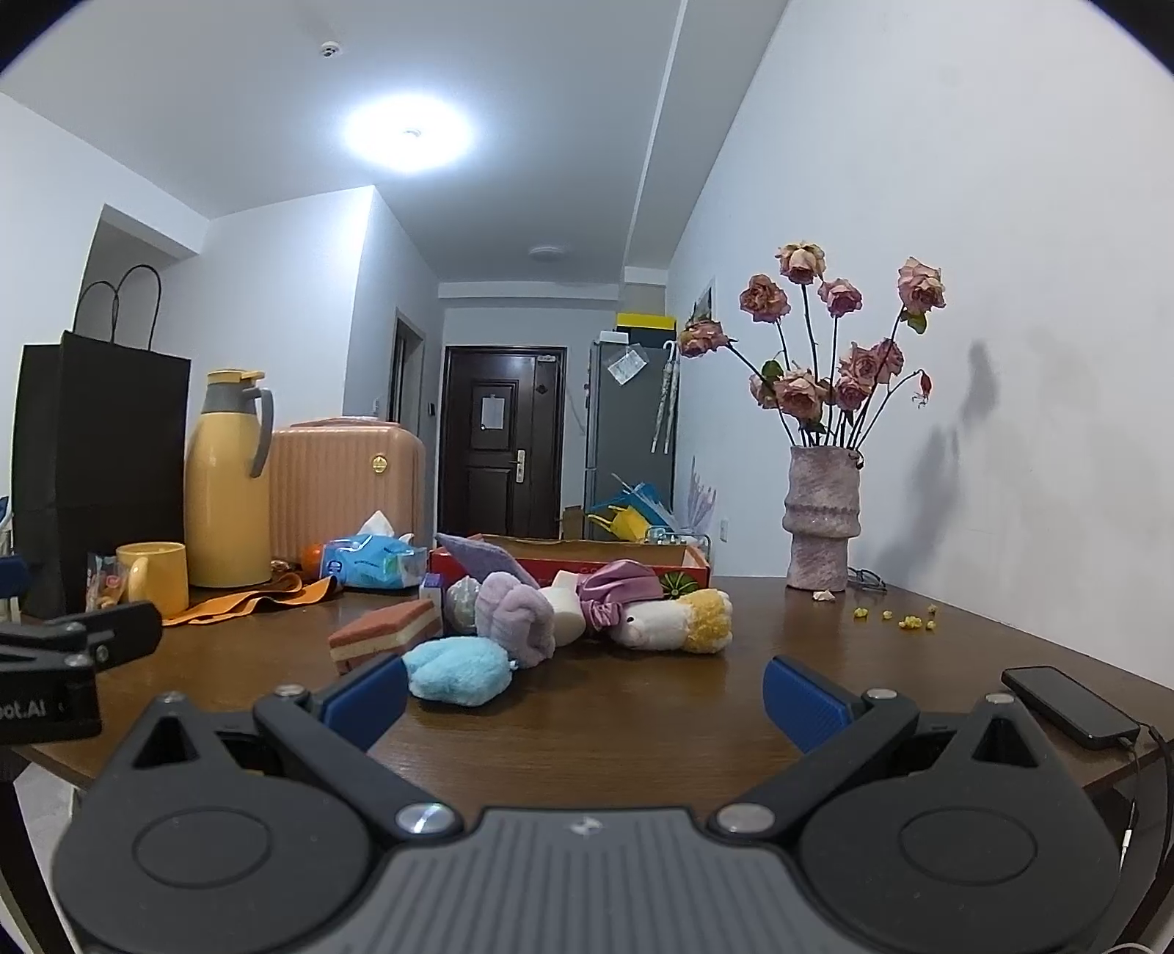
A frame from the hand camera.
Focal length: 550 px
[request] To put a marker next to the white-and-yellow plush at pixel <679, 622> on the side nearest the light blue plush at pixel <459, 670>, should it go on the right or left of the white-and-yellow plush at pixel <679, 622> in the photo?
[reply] Left.
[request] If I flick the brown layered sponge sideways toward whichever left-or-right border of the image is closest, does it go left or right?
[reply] Left.
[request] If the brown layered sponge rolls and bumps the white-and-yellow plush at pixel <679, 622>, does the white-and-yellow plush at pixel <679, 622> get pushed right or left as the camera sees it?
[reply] Right.
